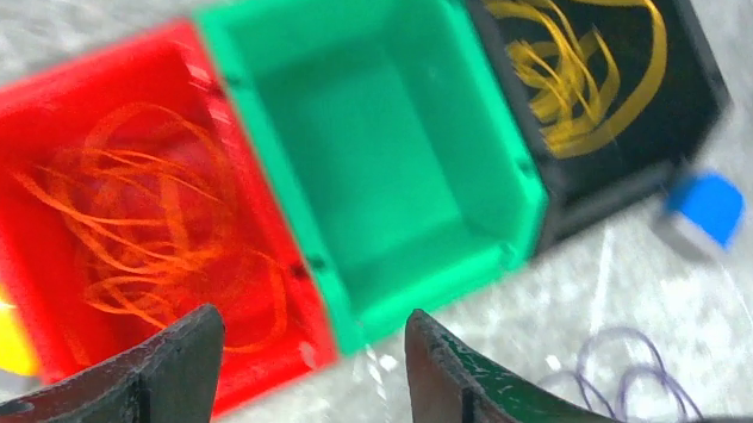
Centring the black bin at pixel (645,161) horizontally in the photo means moving it to the left.
As seen in the photo, from the gripper the small blue block at pixel (704,204) is off to the right.
